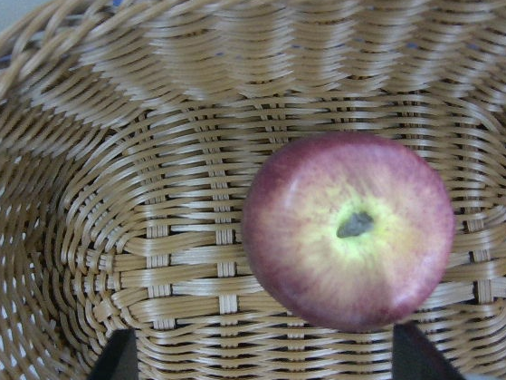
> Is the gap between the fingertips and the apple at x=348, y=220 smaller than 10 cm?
Yes.
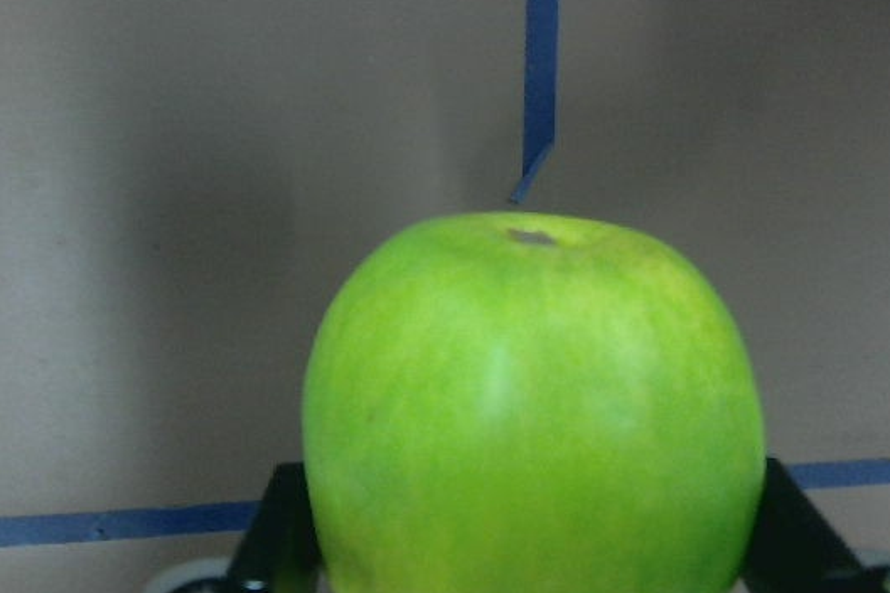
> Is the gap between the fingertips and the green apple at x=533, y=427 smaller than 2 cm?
No.
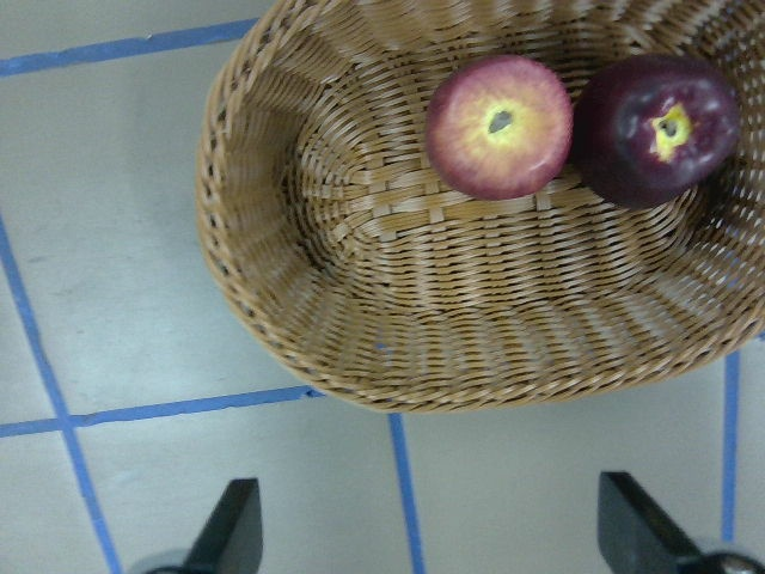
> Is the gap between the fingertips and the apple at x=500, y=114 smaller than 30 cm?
Yes.
